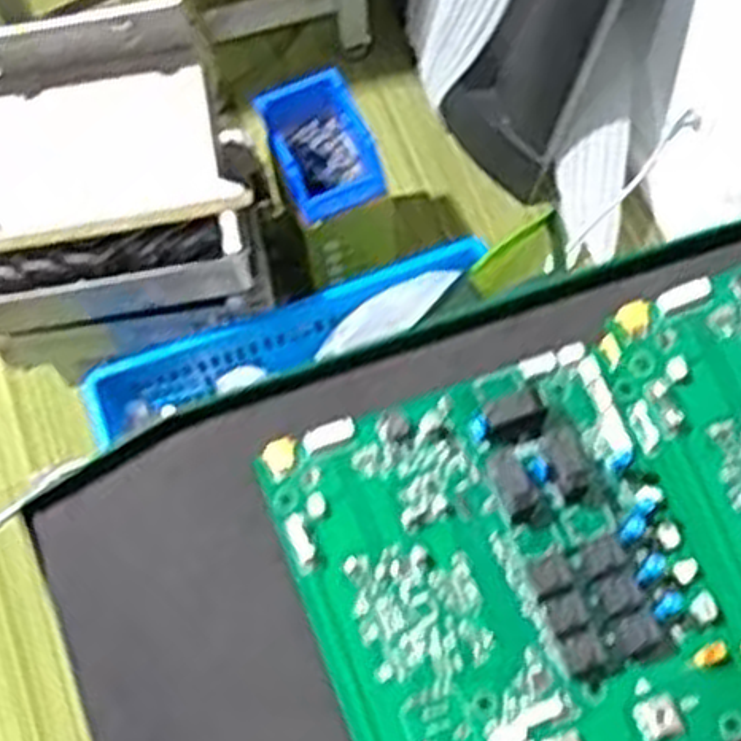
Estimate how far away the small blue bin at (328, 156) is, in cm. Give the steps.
Endpoints: (294, 80), (347, 212)
Real span ~ 16.8 cm
Apparent span = sqrt((347 - 294)**2 + (212 - 80)**2) = 142 px
Focal length ~ 1150 px
Distance from the camera = focal length * real span / apparent span = 1150 * 16.8 / 142 = 136.1 cm
